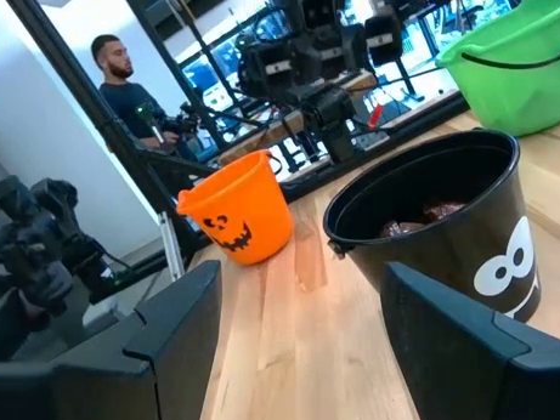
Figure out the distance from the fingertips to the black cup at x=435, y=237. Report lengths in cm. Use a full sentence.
The Euclidean distance from the gripper fingertips to the black cup at x=435, y=237 is 14.8cm.
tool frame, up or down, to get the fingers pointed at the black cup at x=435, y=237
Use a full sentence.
For pointing at the black cup at x=435, y=237, the required vertical shift in the gripper's frame is down.
